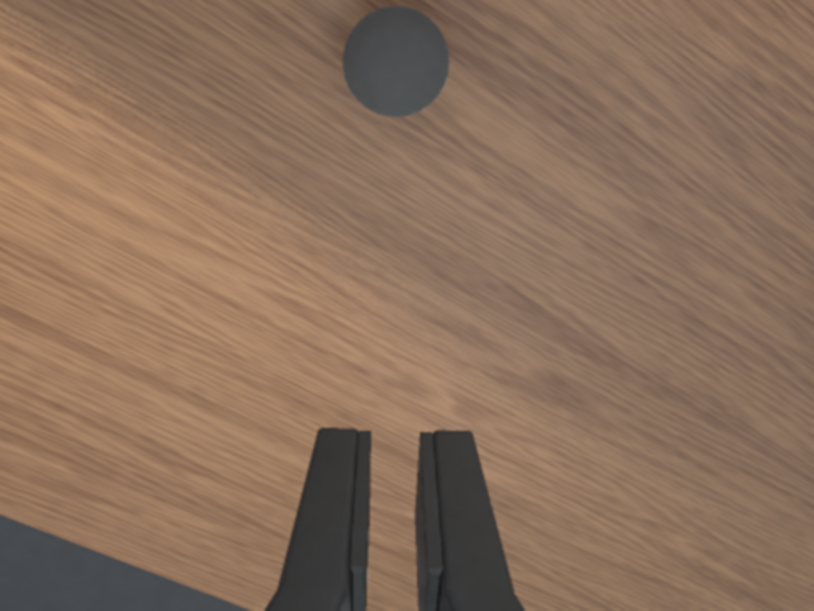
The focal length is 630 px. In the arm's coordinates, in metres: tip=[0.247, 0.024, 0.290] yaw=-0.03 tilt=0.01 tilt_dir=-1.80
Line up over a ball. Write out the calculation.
Ball: at (396, 60)
Where the gripper would land: (393, 91)
Gap right in the picture ≈ 0.002 m
Gap up in the picture ≈ 0.015 m
Picture right, in the arm's axes = (cos(yaw), sin(yaw)) = (cos(-0.03), sin(-0.03)) = (1.000, -0.030)
Picture up, in the arm's axes = (-sin(yaw), cos(yaw)) = (0.030, 1.000)
Move = gap right × picture right + gap up × picture up = 0.002 × (1.000, -0.030) + 0.015 × (0.030, 1.000) = (0.002, 0.015) m
Target = tip + move = (0.247, 0.024) + (0.002, 0.015) = (0.249, 0.039) m
Distance to move = √(0.002² + 0.015²) = 0.015 m
Lined up before moving (within 0.02 m)? 0.015 < 0.02, so yes
